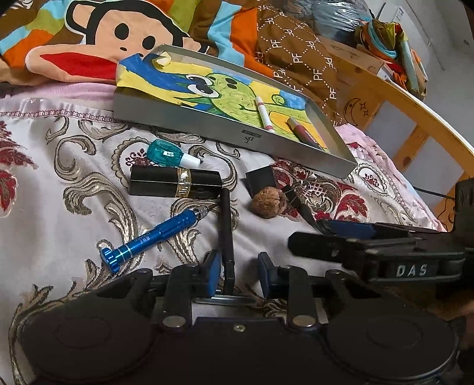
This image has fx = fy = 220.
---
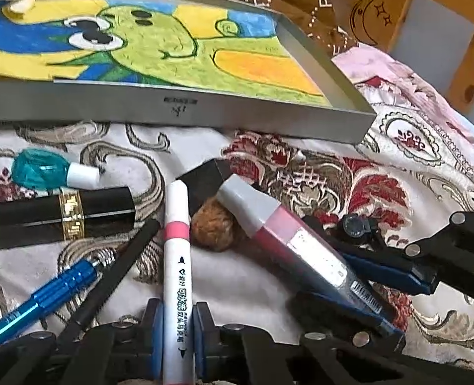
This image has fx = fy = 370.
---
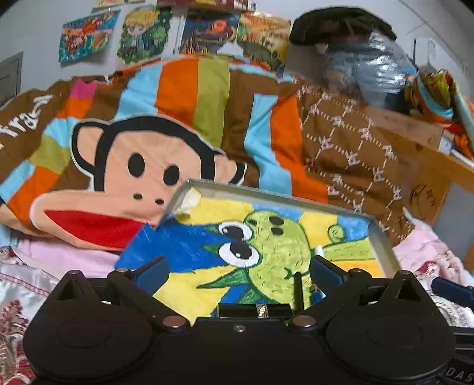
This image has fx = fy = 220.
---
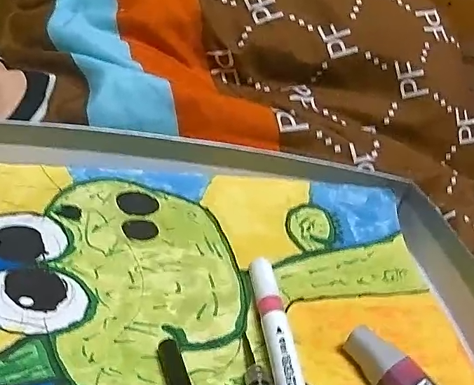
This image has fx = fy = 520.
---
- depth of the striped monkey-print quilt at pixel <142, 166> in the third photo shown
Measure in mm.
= 357
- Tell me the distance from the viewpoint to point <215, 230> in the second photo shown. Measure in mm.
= 188
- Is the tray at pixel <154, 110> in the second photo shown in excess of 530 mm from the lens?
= no
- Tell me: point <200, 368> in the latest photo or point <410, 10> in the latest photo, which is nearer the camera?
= point <200, 368> in the latest photo
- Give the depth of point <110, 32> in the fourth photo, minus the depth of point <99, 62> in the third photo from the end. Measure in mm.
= 116
